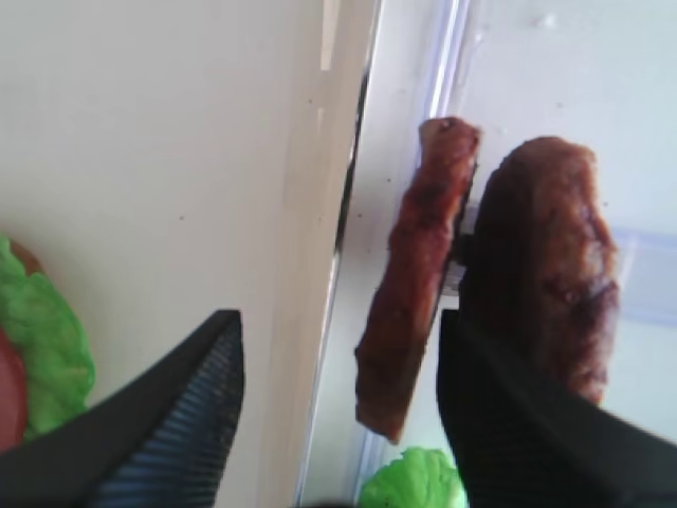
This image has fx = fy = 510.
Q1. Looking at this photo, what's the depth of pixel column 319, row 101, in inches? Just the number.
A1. 7.3

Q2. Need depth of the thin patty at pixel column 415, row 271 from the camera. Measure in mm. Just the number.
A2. 107

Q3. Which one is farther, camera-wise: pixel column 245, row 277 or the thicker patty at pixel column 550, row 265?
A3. pixel column 245, row 277

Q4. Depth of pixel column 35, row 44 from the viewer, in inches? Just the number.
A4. 7.2

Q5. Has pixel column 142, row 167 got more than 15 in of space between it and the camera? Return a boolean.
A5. False

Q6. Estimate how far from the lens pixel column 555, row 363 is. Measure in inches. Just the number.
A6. 4.1

